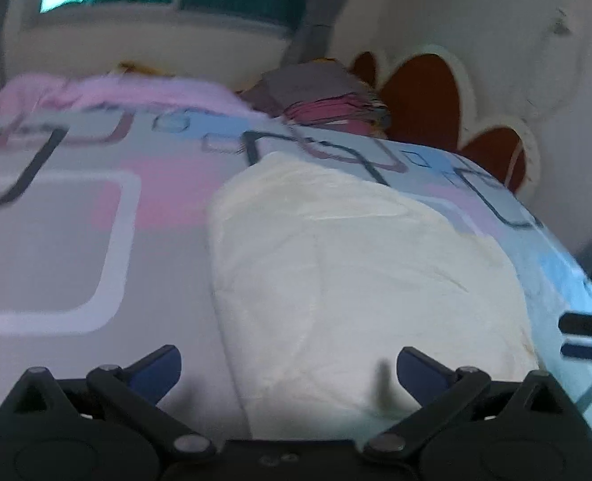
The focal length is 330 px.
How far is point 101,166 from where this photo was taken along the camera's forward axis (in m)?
0.351

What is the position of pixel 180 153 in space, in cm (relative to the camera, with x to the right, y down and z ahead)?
(-16.5, -12.7, 44.5)

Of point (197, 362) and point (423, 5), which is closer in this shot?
point (197, 362)

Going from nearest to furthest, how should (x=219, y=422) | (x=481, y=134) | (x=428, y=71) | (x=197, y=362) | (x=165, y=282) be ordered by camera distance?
(x=219, y=422) < (x=197, y=362) < (x=165, y=282) < (x=481, y=134) < (x=428, y=71)

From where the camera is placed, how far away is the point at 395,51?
1.577m

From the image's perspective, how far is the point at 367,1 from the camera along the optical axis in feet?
5.328

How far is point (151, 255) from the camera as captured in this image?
0.843ft

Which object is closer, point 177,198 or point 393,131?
point 177,198

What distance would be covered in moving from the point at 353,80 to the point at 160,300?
1.560 m

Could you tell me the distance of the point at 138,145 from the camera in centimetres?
44.2

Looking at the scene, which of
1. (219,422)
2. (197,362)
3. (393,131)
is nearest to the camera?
(219,422)

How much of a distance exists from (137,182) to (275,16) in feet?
5.794

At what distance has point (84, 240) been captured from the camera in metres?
0.249

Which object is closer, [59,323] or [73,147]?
[59,323]

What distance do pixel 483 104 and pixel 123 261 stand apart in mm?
1428

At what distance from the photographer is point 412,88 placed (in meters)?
1.438

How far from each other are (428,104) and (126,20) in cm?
156.5

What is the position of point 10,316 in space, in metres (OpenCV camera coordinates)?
(-0.210, 0.050, 0.171)

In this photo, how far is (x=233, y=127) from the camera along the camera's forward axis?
585 mm

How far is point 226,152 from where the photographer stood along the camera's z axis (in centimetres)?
49.2

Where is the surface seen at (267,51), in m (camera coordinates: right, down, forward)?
(-0.163, -1.102, 1.702)

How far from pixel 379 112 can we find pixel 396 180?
1006 mm

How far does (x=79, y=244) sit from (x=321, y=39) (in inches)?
75.15
